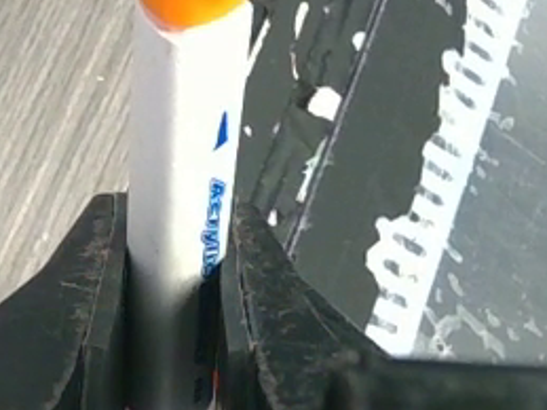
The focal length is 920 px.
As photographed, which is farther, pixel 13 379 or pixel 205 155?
pixel 205 155

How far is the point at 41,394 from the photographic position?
0.071 metres

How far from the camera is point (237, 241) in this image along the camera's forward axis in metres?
0.118

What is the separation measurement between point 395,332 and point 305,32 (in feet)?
0.390

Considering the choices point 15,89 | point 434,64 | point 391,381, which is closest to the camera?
point 391,381

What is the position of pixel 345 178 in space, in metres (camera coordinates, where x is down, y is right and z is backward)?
(-0.011, 0.026, -0.349)

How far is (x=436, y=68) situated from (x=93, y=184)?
15.1 cm

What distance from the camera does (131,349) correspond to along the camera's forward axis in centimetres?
11.7

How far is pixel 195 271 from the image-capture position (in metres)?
0.111

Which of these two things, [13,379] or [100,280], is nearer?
[13,379]

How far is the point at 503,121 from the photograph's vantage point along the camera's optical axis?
39.0cm

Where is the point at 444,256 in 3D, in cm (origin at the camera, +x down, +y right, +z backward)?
(1.9, 6.6, -37.3)

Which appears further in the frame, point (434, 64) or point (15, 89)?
point (434, 64)

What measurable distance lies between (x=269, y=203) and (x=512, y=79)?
129 millimetres

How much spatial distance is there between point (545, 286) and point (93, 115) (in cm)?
20.9

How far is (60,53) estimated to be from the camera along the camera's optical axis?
0.295 metres

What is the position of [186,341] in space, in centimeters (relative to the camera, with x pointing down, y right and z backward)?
(1.7, -1.1, -11.7)

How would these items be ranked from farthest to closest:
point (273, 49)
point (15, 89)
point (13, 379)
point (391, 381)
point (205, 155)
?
point (273, 49), point (15, 89), point (205, 155), point (13, 379), point (391, 381)

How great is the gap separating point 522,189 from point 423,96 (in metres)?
0.063

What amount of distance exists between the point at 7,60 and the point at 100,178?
0.050 metres

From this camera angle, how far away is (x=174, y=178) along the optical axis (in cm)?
10.0

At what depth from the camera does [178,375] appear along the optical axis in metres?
0.119

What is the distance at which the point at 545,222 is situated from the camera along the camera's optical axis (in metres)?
0.401
